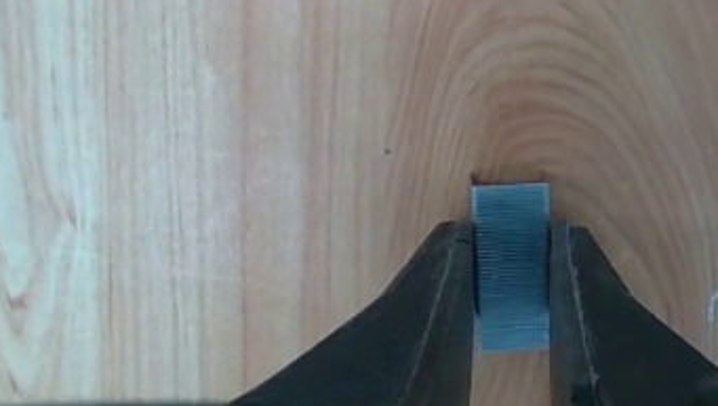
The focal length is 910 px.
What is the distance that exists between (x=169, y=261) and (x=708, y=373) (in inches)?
3.86

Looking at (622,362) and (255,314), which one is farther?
(255,314)

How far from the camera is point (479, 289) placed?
0.148m

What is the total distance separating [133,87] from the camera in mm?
149

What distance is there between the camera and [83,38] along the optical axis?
0.148 meters

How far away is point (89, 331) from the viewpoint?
16.2cm

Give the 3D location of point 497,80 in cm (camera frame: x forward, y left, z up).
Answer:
(14.4, -2.3, 2.0)

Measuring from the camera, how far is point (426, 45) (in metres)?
0.143

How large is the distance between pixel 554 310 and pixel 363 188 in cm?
4.3

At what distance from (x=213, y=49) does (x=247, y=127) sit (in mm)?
13

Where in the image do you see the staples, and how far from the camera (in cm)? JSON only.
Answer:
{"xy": [510, 238], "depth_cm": 14.7}

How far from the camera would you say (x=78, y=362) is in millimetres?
164

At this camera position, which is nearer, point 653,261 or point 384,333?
point 384,333

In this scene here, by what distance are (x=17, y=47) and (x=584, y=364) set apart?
0.105m

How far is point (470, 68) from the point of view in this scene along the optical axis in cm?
14.4

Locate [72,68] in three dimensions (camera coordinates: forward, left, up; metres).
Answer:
(0.149, 0.044, 0.021)

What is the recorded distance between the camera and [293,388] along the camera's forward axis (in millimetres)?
85
